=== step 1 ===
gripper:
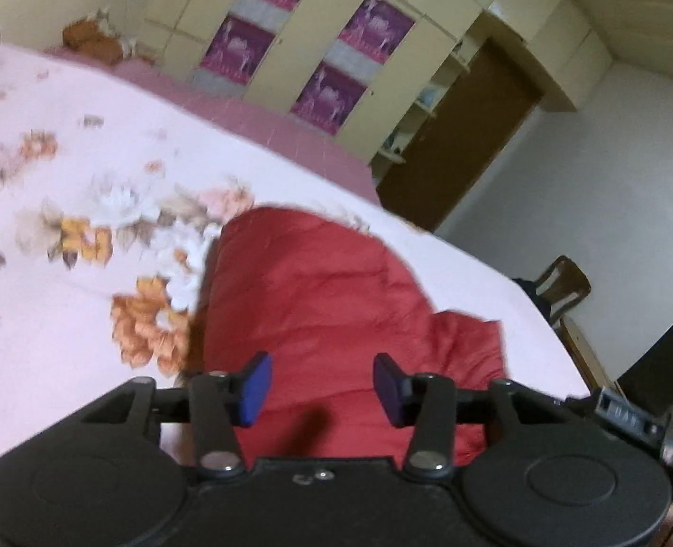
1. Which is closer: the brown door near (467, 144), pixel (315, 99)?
pixel (315, 99)
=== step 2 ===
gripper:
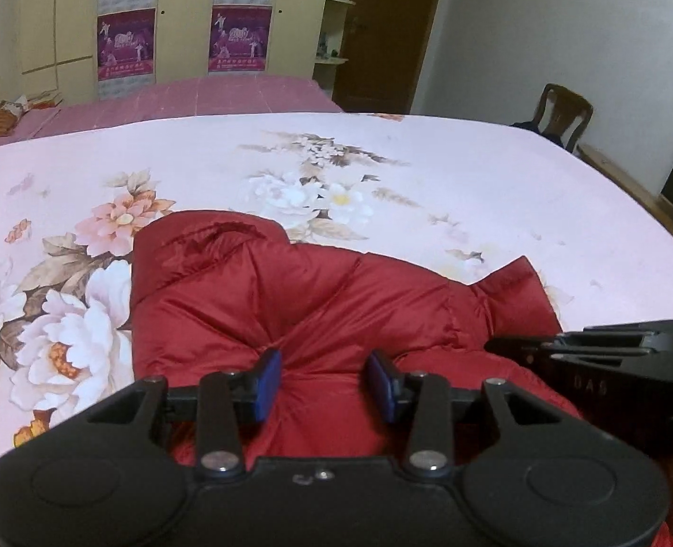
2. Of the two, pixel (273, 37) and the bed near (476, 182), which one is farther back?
pixel (273, 37)
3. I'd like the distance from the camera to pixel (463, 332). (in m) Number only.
0.18
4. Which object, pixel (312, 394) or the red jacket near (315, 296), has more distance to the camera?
red jacket near (315, 296)
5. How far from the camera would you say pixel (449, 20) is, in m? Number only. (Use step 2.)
2.48
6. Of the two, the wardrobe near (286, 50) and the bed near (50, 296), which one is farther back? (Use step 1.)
wardrobe
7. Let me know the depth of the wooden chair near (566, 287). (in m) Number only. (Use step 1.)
2.08
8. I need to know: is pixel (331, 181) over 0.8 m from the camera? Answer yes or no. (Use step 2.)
No
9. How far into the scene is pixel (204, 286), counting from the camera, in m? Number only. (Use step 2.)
0.16
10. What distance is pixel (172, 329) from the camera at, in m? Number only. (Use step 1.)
0.26
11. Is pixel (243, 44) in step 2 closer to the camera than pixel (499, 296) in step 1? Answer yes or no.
No
